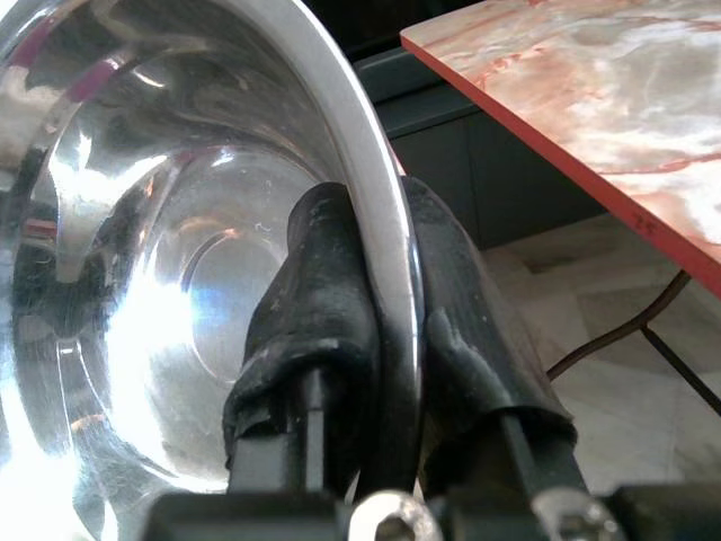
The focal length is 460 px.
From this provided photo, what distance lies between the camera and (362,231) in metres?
0.060

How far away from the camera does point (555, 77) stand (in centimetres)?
39.1

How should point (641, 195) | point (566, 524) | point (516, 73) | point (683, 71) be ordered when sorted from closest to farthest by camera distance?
point (566, 524) < point (641, 195) < point (683, 71) < point (516, 73)

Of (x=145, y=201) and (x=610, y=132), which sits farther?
(x=610, y=132)

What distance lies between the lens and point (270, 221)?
12.2 centimetres

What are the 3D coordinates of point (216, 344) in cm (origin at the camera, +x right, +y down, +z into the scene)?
(-4.2, 2.3, 13.1)

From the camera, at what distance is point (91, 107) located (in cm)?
12.2

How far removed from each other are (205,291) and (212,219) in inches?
0.85

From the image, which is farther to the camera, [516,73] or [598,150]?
[516,73]

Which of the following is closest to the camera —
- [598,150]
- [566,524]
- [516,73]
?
[566,524]

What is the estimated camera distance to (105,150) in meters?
0.131

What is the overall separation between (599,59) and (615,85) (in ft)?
0.218

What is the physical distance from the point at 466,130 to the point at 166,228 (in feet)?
2.617

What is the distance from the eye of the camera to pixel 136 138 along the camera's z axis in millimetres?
130

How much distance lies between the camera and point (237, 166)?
0.126 meters

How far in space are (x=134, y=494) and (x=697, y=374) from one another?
3.604ft

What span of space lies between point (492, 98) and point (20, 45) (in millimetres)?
361

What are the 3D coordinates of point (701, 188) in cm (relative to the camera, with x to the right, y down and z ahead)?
(17.5, -3.9, 22.8)

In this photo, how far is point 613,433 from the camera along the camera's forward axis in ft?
2.860

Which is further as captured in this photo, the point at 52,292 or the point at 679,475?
the point at 679,475

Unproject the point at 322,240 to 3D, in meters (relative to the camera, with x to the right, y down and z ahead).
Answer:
(-0.005, -0.003, 0.062)

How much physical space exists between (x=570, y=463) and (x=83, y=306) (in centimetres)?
14.0

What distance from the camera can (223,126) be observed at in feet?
0.398
